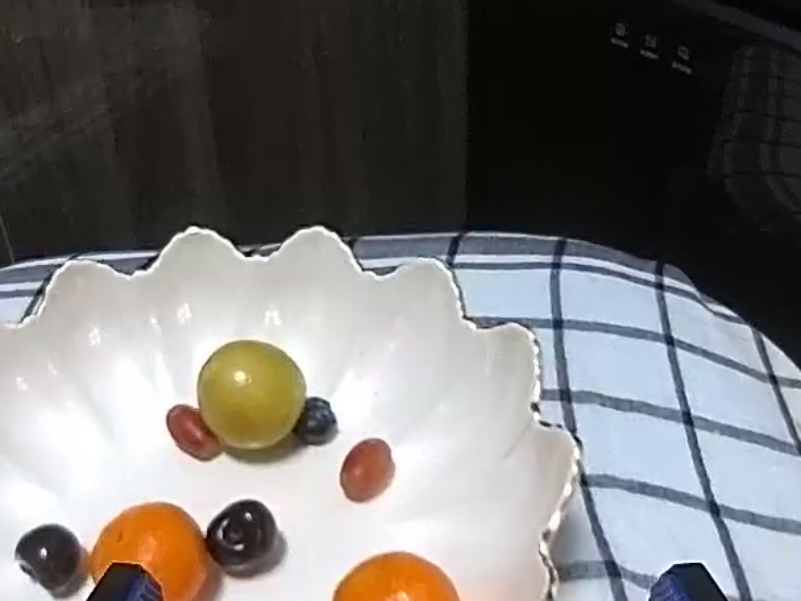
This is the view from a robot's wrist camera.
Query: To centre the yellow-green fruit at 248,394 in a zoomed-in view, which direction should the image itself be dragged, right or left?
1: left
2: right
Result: 2
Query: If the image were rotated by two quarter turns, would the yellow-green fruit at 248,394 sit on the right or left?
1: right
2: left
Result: 1
